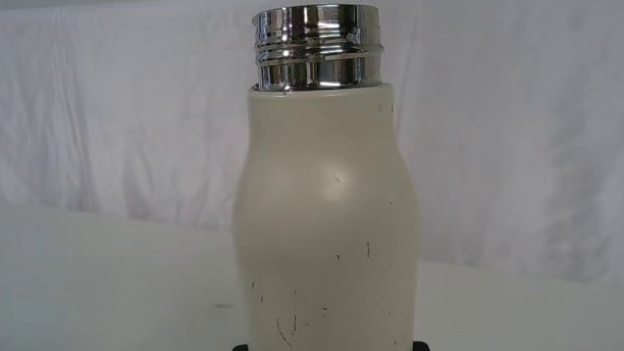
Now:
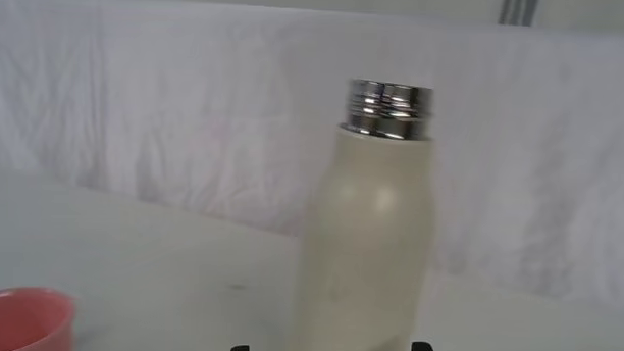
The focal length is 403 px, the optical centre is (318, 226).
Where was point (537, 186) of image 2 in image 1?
[557, 157]
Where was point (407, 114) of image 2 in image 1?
moved
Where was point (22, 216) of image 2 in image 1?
[5, 248]
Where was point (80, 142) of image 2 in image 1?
[64, 163]
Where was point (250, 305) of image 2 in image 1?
[238, 326]
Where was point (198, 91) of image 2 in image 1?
[174, 95]
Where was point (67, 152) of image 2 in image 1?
[54, 175]
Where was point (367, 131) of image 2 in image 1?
moved
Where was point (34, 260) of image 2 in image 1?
[7, 296]
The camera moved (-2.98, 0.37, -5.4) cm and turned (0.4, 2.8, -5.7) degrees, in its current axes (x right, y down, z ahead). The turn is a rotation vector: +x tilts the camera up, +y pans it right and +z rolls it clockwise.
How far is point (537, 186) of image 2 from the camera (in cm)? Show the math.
Same point in image 1: (557, 157)
Lens distortion: small
With the camera's turn undone = (557, 157) rotated by (-0.4, -2.8, 5.7) degrees = (536, 184)
Disparity in y = 184 - 186 = -2 px, too small to triangulate
Depth by eye ~ 51.0 cm
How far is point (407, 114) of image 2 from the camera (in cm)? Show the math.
Same point in image 1: it moved, so can't triangulate
Depth by eye ~ 16.1 cm
